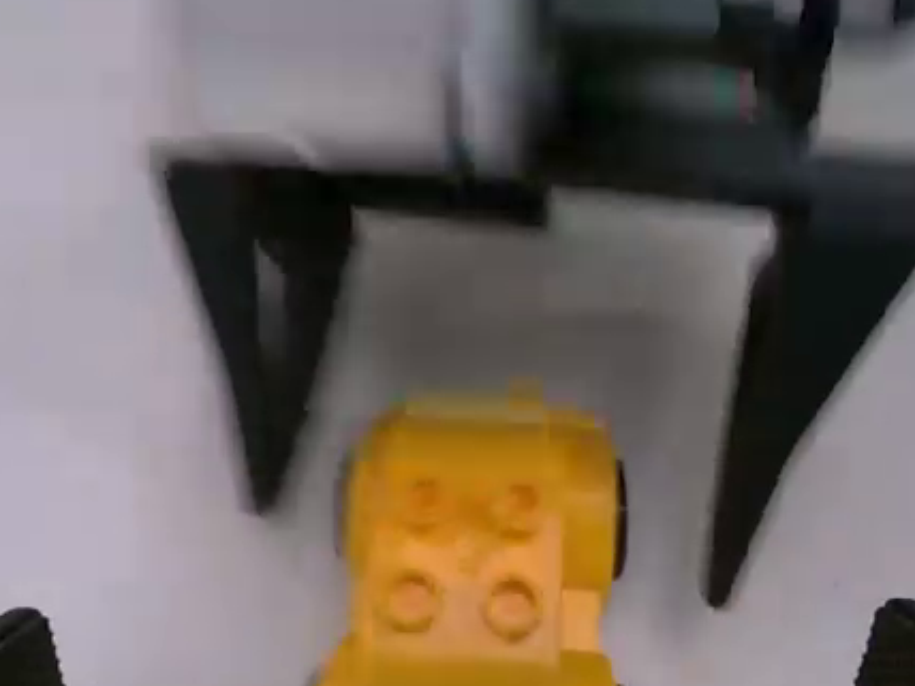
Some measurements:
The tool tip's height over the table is 3.7 inches.
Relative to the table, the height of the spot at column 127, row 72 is 0.0 inches.
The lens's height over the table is 7.6 inches.
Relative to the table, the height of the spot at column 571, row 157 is 3.5 inches.
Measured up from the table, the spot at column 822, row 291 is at 3.2 inches.
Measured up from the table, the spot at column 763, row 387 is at 2.6 inches.
